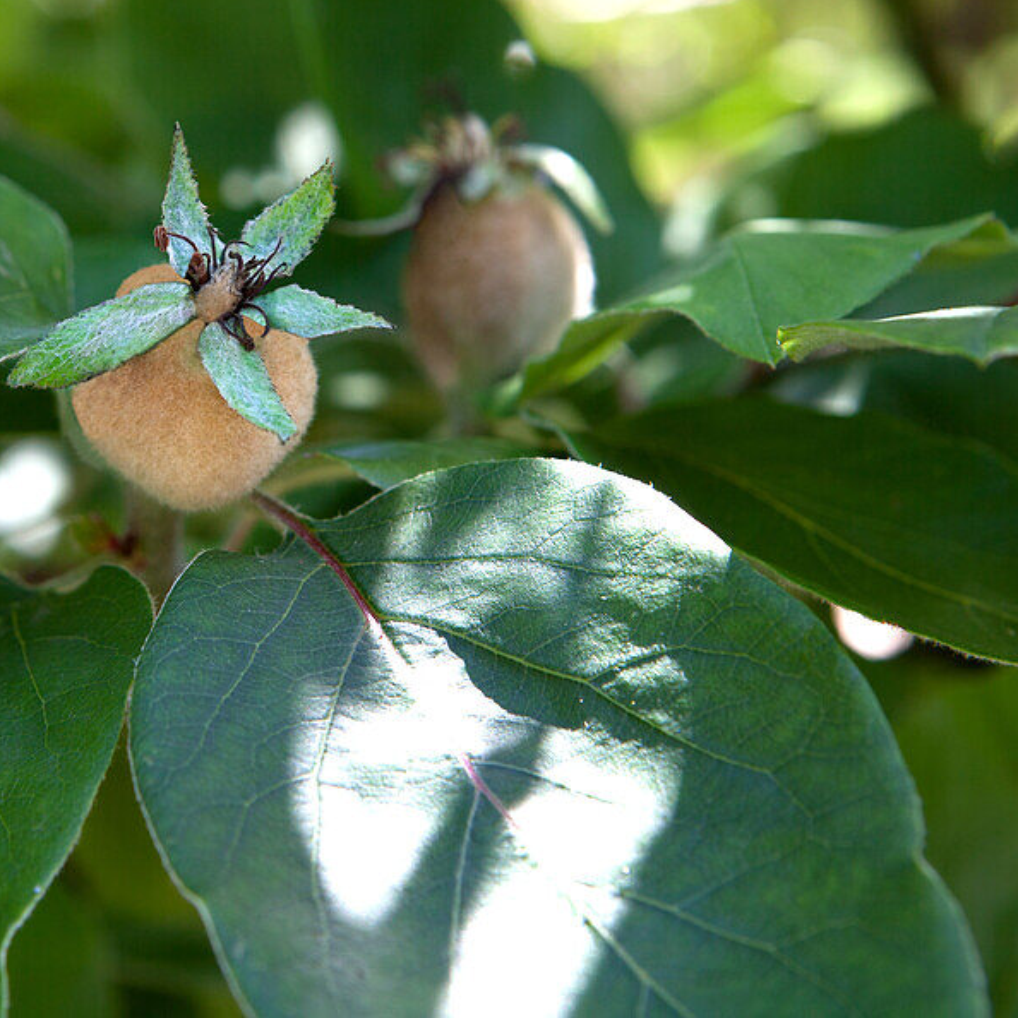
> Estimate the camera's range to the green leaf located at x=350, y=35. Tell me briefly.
The green leaf located at x=350, y=35 lies at roughly 0.204 meters from the camera.
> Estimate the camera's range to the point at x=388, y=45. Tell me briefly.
The point at x=388, y=45 lies at roughly 0.207 meters from the camera.
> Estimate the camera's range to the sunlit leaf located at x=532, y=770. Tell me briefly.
The sunlit leaf located at x=532, y=770 lies at roughly 0.123 meters from the camera.
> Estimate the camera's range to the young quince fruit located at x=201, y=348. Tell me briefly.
The young quince fruit located at x=201, y=348 lies at roughly 0.138 meters from the camera.
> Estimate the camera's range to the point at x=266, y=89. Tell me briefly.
The point at x=266, y=89 lies at roughly 0.227 meters from the camera.
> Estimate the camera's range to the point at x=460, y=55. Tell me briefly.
The point at x=460, y=55 lies at roughly 0.208 meters from the camera.
